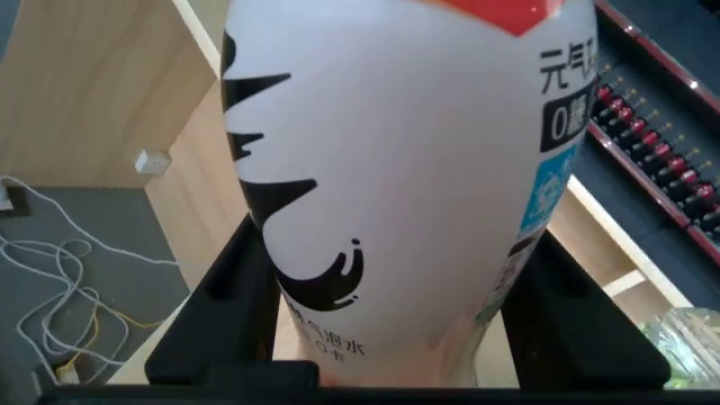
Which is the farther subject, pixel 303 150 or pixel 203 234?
pixel 203 234

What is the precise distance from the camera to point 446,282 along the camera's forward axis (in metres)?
0.072

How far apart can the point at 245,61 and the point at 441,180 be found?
0.128ft

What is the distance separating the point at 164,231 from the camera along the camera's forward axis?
4.336 feet

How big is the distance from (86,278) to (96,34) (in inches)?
26.33

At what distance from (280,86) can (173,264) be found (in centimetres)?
136.9

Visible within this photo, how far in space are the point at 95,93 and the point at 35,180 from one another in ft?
1.190

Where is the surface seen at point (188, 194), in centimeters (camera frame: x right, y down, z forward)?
(-61.8, -3.4, 133.8)

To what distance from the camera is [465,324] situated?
0.080 metres

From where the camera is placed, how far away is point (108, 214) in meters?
1.231

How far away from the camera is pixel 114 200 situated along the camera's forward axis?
127.3 centimetres

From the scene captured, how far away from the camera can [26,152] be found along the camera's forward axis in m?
1.016

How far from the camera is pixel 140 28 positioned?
0.914 metres

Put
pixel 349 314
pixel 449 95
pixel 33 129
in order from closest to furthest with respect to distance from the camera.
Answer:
pixel 449 95, pixel 349 314, pixel 33 129

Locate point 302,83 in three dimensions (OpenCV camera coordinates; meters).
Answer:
(-0.009, -0.019, 0.059)

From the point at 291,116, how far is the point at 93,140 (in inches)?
51.29

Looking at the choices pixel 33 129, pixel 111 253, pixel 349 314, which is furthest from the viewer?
pixel 111 253

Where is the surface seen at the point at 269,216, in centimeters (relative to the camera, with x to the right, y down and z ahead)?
(-1.8, 0.3, 7.4)

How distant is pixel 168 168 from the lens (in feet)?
4.435

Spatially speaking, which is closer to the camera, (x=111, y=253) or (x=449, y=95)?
(x=449, y=95)

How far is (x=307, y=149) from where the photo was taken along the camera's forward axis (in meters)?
0.062

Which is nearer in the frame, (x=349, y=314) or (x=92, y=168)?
(x=349, y=314)

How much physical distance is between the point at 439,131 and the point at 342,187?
18 mm
